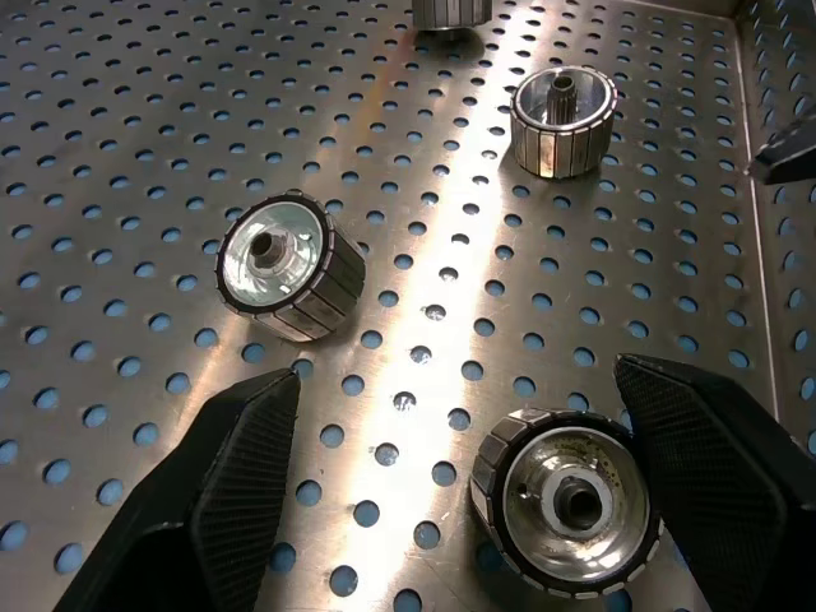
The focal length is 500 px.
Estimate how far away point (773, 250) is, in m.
0.166
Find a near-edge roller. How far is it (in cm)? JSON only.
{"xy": [568, 501], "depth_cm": 9.3}
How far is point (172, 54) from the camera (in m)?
0.212
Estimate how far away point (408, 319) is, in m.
0.145
